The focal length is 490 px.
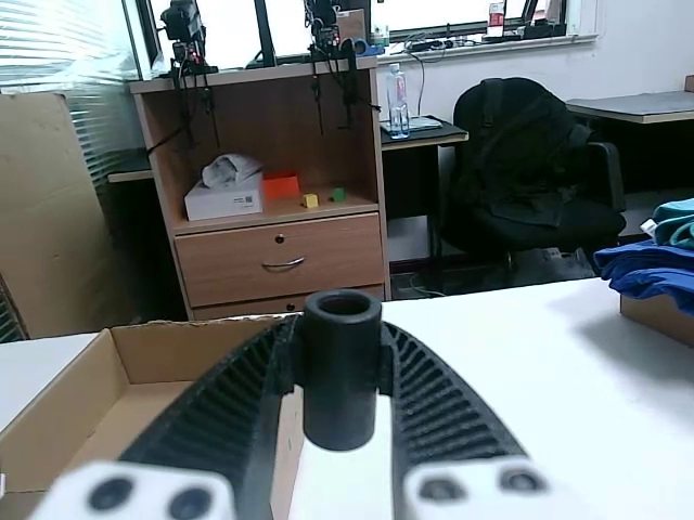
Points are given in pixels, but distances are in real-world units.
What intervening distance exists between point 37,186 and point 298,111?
0.545 metres

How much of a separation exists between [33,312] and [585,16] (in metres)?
1.627

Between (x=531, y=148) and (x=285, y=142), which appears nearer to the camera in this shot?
(x=285, y=142)

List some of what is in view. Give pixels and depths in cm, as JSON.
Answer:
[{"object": "box", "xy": [97, 395], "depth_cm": 32.4}, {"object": "sleeve", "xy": [341, 365], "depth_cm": 12.3}]

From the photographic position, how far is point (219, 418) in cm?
9.4

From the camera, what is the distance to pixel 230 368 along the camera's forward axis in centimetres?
11.0

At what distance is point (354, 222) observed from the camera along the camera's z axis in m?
0.980

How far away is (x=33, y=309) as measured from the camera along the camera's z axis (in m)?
0.853

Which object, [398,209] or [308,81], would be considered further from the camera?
[398,209]

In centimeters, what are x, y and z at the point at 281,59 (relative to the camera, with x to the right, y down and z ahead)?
(-17.2, -53.5, 136.0)

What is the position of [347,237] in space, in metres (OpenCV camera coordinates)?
(0.008, -0.030, 0.992)

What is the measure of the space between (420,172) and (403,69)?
33.3 centimetres

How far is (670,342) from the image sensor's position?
332 millimetres

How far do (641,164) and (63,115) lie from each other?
5.079ft

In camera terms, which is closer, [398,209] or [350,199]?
[350,199]

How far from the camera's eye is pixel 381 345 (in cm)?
12.7

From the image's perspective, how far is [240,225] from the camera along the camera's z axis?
969 millimetres

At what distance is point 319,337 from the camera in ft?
0.401
